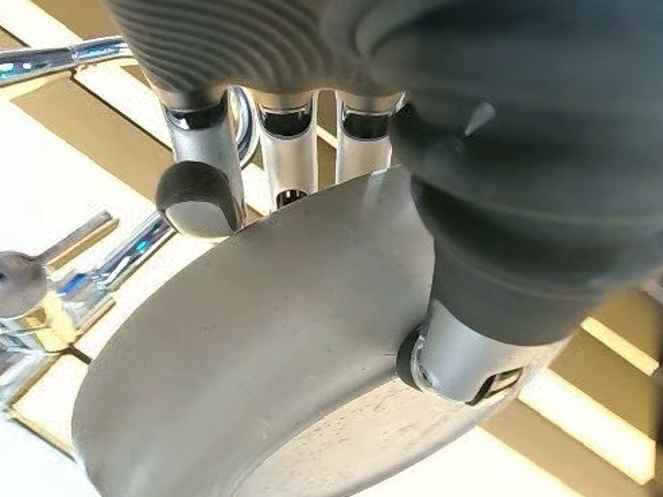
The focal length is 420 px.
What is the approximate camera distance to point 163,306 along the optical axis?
0.364 feet

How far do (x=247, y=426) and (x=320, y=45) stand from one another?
0.275 feet

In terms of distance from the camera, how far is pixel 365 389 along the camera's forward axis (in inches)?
4.03

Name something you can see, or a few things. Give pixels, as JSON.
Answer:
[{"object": "chrome tap", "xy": [33, 310]}]

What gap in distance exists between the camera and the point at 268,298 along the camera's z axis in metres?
0.103

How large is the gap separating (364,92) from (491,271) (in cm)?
6.4

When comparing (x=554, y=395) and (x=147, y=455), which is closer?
(x=147, y=455)

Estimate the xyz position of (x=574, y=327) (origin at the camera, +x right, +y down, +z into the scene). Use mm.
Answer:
(43, 14, 76)

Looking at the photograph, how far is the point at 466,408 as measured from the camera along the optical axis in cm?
17.3

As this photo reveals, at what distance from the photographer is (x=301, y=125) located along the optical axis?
5.75 inches

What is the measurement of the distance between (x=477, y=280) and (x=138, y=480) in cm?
10.3

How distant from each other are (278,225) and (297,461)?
0.099m

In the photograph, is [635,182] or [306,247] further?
[306,247]

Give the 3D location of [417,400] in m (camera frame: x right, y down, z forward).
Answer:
(0.032, 0.057, 0.154)

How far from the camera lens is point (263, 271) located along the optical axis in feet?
0.346

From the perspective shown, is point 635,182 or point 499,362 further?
point 499,362

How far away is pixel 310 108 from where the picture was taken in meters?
0.144

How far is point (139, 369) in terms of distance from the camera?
4.24 inches
